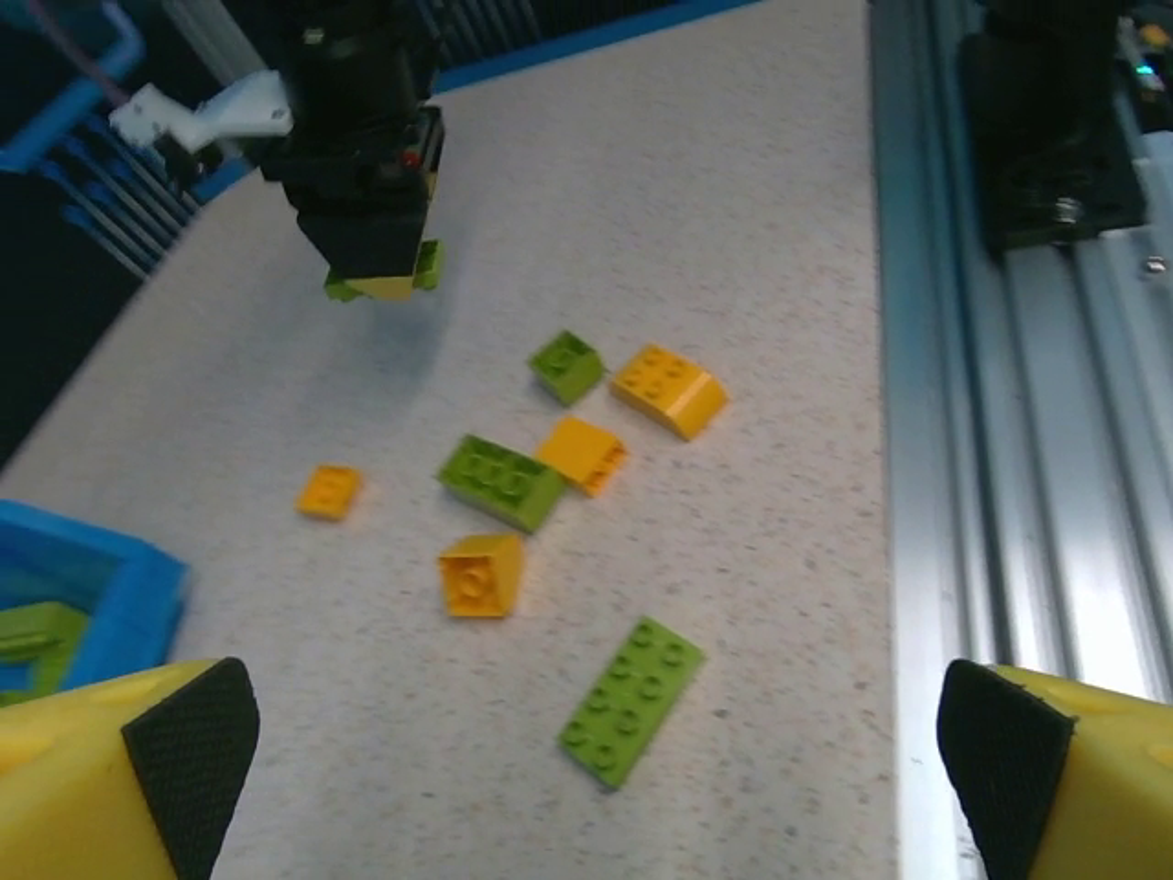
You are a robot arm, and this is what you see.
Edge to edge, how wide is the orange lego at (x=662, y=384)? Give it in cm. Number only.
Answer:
3.6
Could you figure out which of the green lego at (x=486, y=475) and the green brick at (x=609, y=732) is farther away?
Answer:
green lego
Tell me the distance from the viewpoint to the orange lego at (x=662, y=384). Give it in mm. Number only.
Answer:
367
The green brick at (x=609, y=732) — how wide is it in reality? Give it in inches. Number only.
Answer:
1.2
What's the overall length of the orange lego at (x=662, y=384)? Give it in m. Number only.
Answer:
0.053
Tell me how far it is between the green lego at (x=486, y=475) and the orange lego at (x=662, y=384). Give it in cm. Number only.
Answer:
10.3
